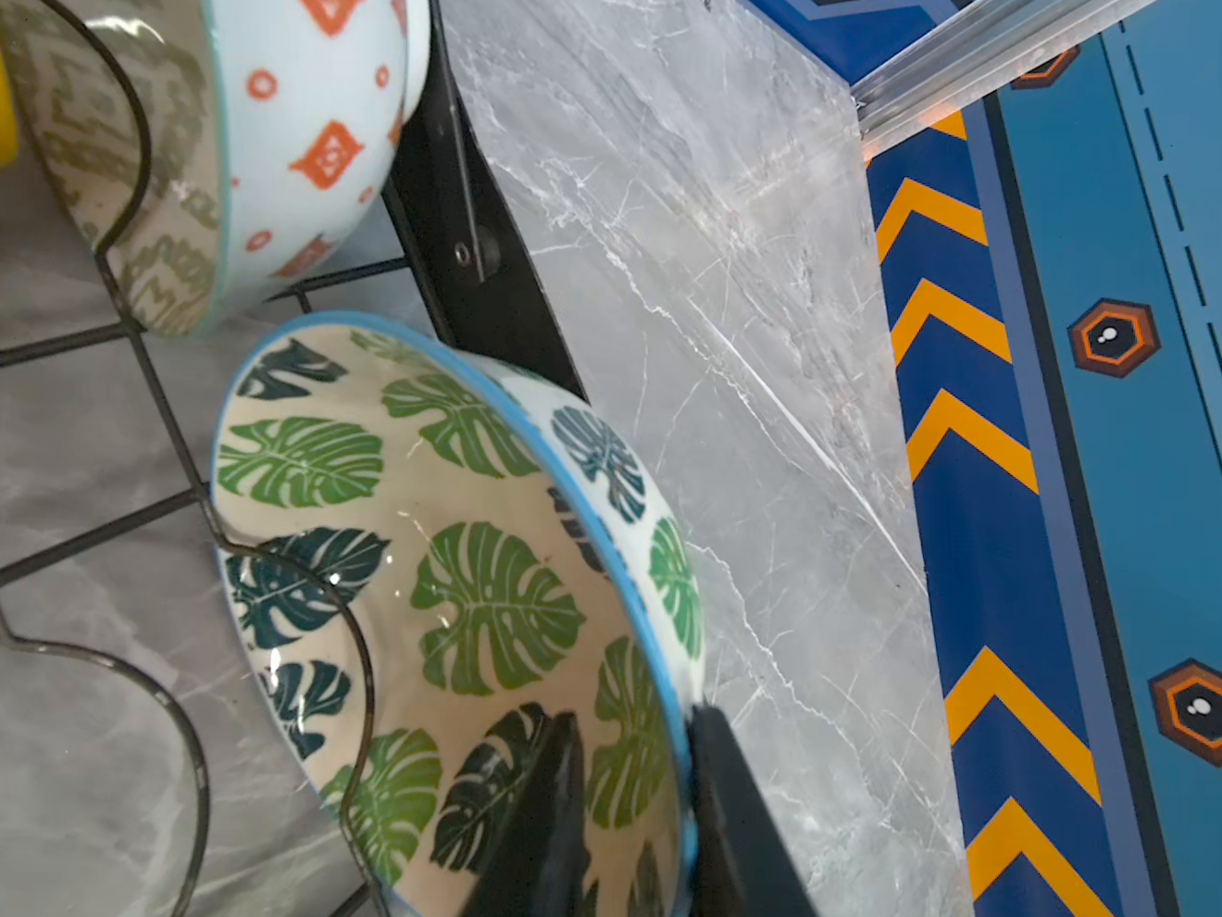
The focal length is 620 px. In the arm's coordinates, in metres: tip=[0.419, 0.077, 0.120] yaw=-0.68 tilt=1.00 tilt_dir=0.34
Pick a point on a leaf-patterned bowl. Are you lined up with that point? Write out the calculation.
Leaf-patterned bowl: at (406, 465)
Where the gripper would land if lowered vertically: (435, 697)
Gap right in the image ~ -0.018 m
Gap up in the image ~ 0.051 m
Image right, in the arm's axes = (cos(yaw), sin(yaw)) = (cos(-0.68), sin(-0.68)) = (0.778, -0.629)
Image up, in the arm's axes = (-sin(yaw), cos(yaw)) = (0.629, 0.778)
Move = gap right * image right + gap up * image up = -0.018 * (0.778, -0.629) + 0.051 * (0.629, 0.778) = (0.018, 0.051) m
New position = tip + move = (0.419, 0.077) + (0.018, 0.051) = (0.437, 0.128) m
Length of the move = sqrt(0.018**2 + 0.051**2) = 0.054 m
Lined up (within 0.02 m)? 0.054 >= 0.02, so no
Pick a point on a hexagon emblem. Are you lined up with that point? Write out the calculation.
Hexagon emblem: at (1208, 716)
Where the gripper would land if lowered vertically: (435, 697)
Gap right in the image ~ 0.398 m
Gap up in the image ~ -0.024 m
Image right, in the arm's axes = (cos(yaw), sin(yaw)) = (cos(-0.68), sin(-0.68)) = (0.778, -0.629)
Image up, in the arm's axes = (-sin(yaw), cos(yaw)) = (0.629, 0.778)
Move = gap right * image right + gap up * image up = 0.398 * (0.778, -0.629) + (-0.024) * (0.629, 0.778) = (0.295, -0.269) m
New position = tip + move = (0.419, 0.077) + (0.295, -0.269) = (0.714, -0.192) m
Length of the move = sqrt(0.295**2 + (-0.269)**2) = 0.399 m
Lined up (within 0.02 m)? 0.399 >= 0.02, so no
